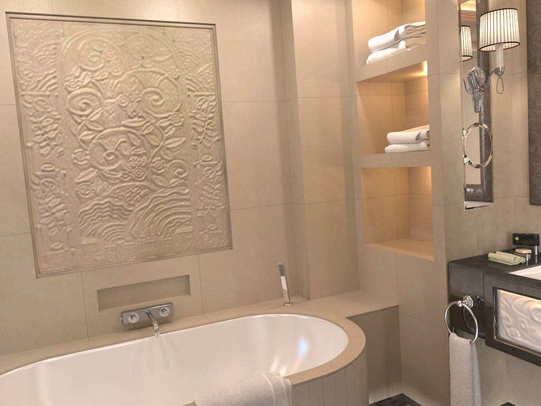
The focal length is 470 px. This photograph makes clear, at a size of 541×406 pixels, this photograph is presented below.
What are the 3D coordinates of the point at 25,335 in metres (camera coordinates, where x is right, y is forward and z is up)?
(-1.25, 2.39, -0.67)

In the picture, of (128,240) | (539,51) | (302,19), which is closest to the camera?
(539,51)

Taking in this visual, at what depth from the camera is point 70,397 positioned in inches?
89.8

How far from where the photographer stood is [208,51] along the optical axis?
273 cm

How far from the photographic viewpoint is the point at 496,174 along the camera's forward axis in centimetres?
245

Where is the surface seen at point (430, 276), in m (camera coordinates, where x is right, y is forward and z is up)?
(0.84, 2.44, -0.38)

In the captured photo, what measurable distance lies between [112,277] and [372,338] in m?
1.48

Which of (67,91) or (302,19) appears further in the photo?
(302,19)

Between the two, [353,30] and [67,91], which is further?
[353,30]

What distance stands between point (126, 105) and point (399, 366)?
2142 millimetres

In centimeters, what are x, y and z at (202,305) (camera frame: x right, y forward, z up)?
(-40, 277, -61)

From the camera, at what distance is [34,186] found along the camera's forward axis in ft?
7.86

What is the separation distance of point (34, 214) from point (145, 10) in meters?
1.23

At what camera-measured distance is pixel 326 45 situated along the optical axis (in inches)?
112

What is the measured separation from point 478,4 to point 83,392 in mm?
2741

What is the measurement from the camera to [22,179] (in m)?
2.35

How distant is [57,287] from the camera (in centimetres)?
244

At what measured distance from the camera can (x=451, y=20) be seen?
2.27 m

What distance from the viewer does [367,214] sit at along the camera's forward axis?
2.96m

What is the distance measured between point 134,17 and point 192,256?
4.44 ft

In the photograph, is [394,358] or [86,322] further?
[394,358]

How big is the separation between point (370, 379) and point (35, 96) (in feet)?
7.72

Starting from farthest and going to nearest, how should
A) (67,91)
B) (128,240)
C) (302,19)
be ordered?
(302,19), (128,240), (67,91)
